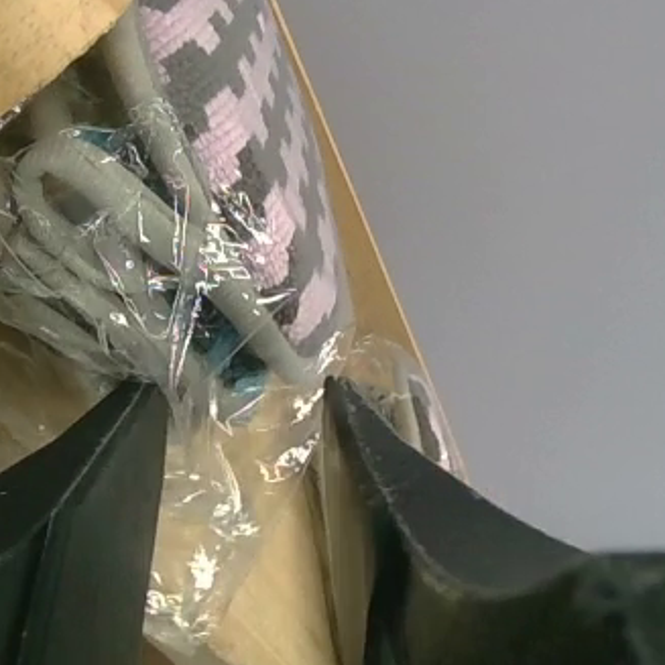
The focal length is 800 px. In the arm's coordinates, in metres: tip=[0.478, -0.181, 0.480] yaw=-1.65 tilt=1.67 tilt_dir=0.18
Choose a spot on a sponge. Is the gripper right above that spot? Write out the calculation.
Sponge: at (232, 78)
Spot straight below the gripper: (241, 397)
Offset right in the picture ≈ -0.047 m
Offset up in the picture ≈ 0.033 m
Picture right, in the arm's axes = (cos(yaw), sin(yaw)) = (cos(-1.65), sin(-1.65)) = (-0.079, -0.997)
Picture up, in the arm's axes = (-sin(yaw), cos(yaw)) = (0.997, -0.079)
Move = offset right × picture right + offset up × picture up = -0.047 × (-0.079, -0.997) + 0.033 × (0.997, -0.079) = (0.037, 0.044) m
Goal = tip + move = (0.478, -0.181) + (0.037, 0.044) = (0.515, -0.137) m
Distance to move = √(0.037² + 0.044²) = 0.057 m
Lined up (within 0.02 m)? 0.057 ≥ 0.02, so no
